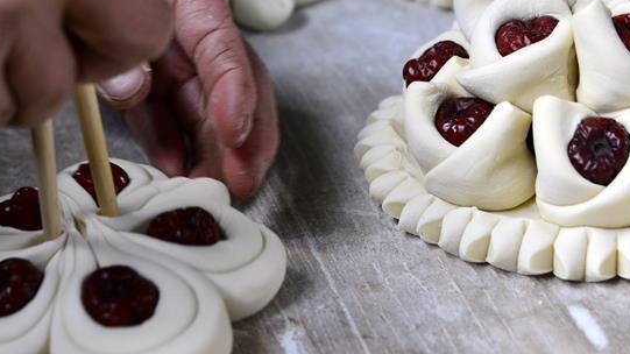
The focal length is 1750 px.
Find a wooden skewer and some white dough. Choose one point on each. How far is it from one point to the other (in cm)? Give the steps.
Wooden skewer: pixel (97, 149), depth ≈ 56.1 cm
White dough: pixel (62, 313), depth ≈ 54.2 cm
Difference across the image ≈ 5.2 cm
Depth difference = 56.1 - 54.2 = 1.9 cm
Straight-line distance = sqrt(difference across the image^2 + depth difference^2) = sqrt(5.2^2 + 1.9^2) = 5.5 cm
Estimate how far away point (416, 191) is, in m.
0.609
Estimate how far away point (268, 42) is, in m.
0.739
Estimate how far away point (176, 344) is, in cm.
52.8
